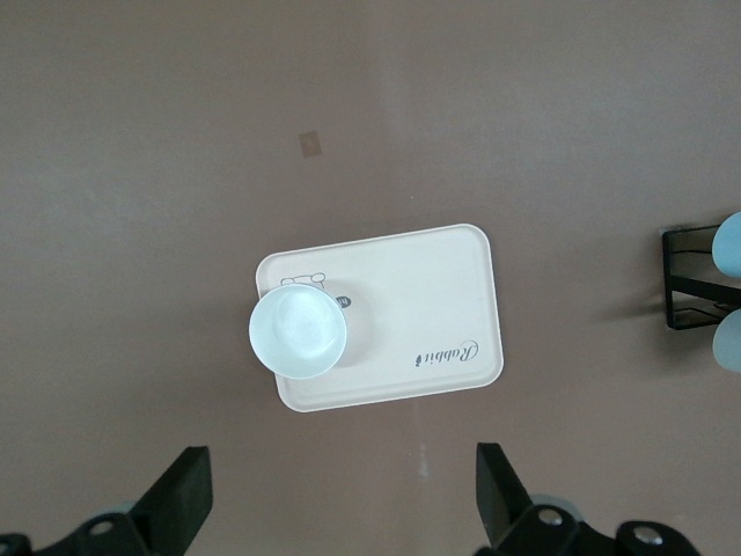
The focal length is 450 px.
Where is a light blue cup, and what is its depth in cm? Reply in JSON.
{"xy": [296, 321], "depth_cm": 58.5}
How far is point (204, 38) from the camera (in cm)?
55.0
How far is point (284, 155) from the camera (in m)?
0.570
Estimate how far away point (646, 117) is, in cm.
55.6
